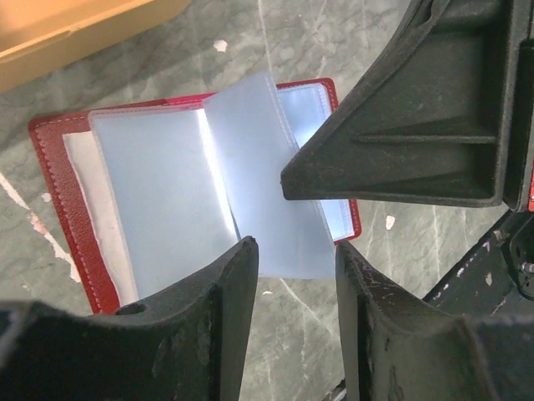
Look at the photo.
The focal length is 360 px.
- the small box seen at (16, 21) offset from gripper (L/R) (m): 0.11 to the left
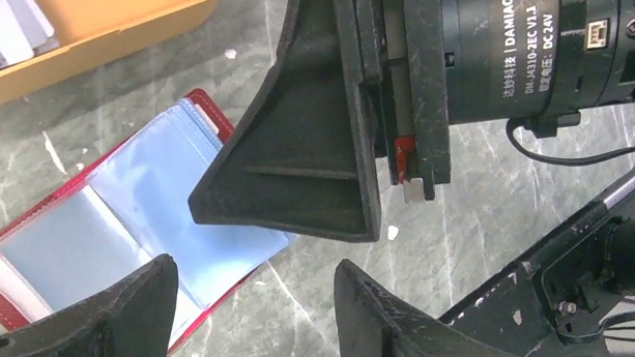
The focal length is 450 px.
- the orange tray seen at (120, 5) offset from gripper (L/R) (m): 0.08 to the left
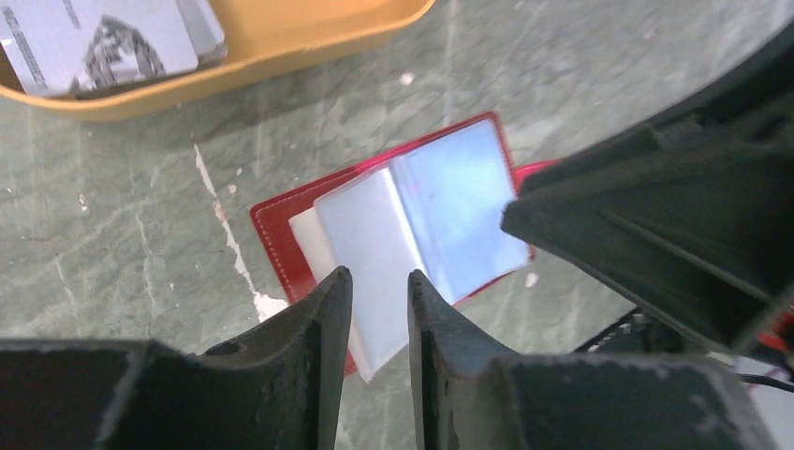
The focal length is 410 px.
- the orange tray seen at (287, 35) offset from gripper (L/R) (m): 0.05 to the left
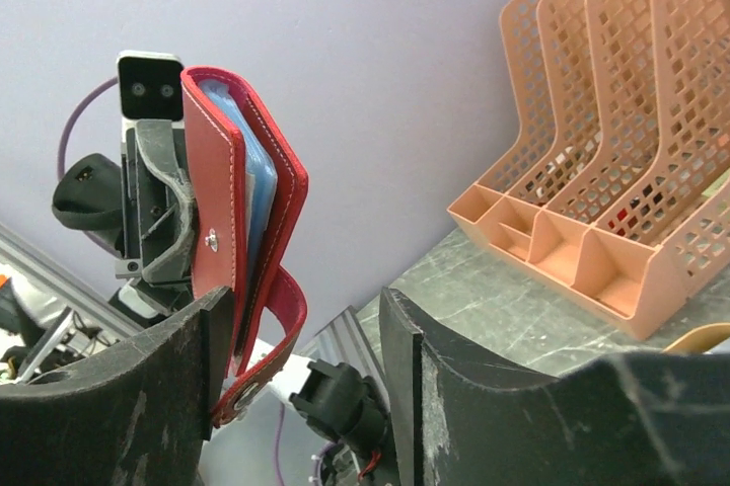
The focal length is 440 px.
- the card holder seen at (215, 139) offset from gripper (L/R) (m): 0.03 to the left
